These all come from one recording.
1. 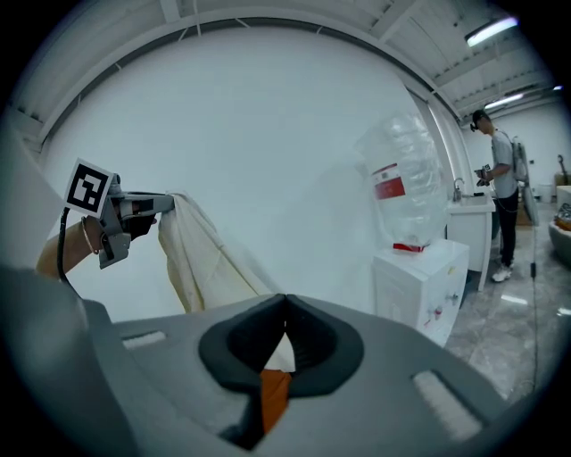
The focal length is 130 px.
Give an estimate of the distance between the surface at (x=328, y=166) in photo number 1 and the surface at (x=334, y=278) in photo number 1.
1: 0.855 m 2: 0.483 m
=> 2: 0.483 m
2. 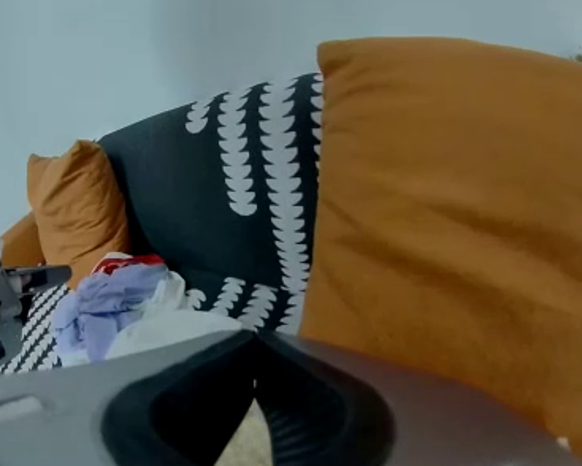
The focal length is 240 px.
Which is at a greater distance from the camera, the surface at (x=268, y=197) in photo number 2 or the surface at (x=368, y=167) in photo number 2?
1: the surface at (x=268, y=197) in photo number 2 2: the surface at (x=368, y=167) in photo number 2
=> 1: the surface at (x=268, y=197) in photo number 2
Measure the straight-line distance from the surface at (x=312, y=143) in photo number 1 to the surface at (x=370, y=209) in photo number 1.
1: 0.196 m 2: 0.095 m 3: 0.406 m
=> 3: 0.406 m
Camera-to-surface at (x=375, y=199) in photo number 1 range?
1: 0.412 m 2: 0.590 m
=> 2: 0.590 m
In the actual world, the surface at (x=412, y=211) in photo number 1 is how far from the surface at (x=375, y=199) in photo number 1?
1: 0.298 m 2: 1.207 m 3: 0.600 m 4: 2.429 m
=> 1: 0.298 m
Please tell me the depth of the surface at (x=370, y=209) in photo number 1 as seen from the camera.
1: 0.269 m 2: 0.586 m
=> 2: 0.586 m
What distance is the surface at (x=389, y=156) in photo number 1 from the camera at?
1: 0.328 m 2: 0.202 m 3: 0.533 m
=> 1: 0.328 m
